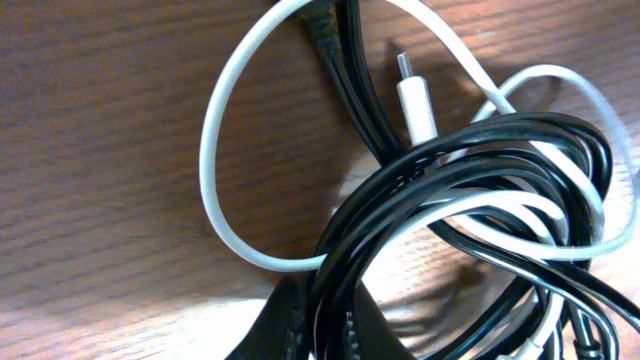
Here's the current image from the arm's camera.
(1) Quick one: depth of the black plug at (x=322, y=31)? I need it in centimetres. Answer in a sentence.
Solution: The camera sees the black plug at (x=322, y=31) at a depth of 7.7 cm.
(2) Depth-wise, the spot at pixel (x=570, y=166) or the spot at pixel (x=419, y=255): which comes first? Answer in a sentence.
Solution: Checking the spot at pixel (x=570, y=166) against the spot at pixel (x=419, y=255), the one with less depth is the spot at pixel (x=570, y=166).
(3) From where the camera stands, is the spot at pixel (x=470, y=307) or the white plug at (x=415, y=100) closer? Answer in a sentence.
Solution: The spot at pixel (x=470, y=307) and the white plug at (x=415, y=100) differ in depth, and the closer of them is the white plug at (x=415, y=100).
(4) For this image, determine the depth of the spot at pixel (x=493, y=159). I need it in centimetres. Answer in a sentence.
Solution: The camera is separated from the spot at pixel (x=493, y=159) by 8.1 cm.
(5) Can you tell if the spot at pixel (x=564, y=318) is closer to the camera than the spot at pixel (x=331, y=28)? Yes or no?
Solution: No.
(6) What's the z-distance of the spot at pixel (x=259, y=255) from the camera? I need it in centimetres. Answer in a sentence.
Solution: From where the picture was taken, the spot at pixel (x=259, y=255) is about 8.9 cm away.
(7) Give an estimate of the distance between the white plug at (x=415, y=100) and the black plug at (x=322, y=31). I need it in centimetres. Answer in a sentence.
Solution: The distance separating the white plug at (x=415, y=100) and the black plug at (x=322, y=31) is roughly 2.9 cm.
